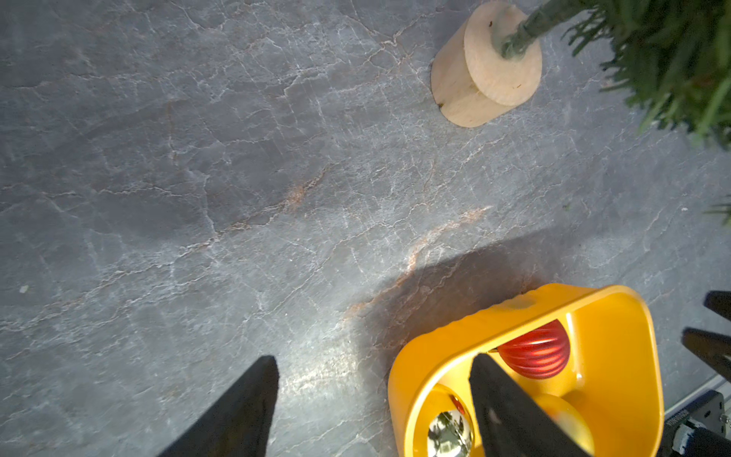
> Quick one: depth of the surface at x=91, y=84 in cm? Use a full sentence.
The z-distance from the camera to the surface at x=91, y=84 is 16.5 cm.
> Which is at a greater distance from the camera, the surface at x=628, y=216 or the surface at x=191, y=155? Use a full sentence.
For the surface at x=628, y=216 versus the surface at x=191, y=155, the deeper object is the surface at x=628, y=216.
> The surface at x=197, y=136 — depth in cm? Use a full sentence.
The depth of the surface at x=197, y=136 is 18.3 cm.
> Which of the two, the surface at x=649, y=95 or the surface at x=243, y=91, is further from the camera? Use a full sentence.
Seen from the camera, of the surface at x=649, y=95 and the surface at x=243, y=91 the further one is the surface at x=243, y=91.
> Determine whether the surface at x=240, y=51 is located at a distance greater than 40 cm from the camera. Return a boolean.
false
> How long would a straight line from the surface at x=240, y=51 to the surface at x=628, y=216 be in cm? Use a full sentence.
The real-world distance between the surface at x=240, y=51 and the surface at x=628, y=216 is approximately 45.1 cm.
> Q: distance between the surface at x=191, y=155 and the surface at x=197, y=136 in cm? Use a full sentence.
The distance separating the surface at x=191, y=155 and the surface at x=197, y=136 is roughly 1.4 cm.
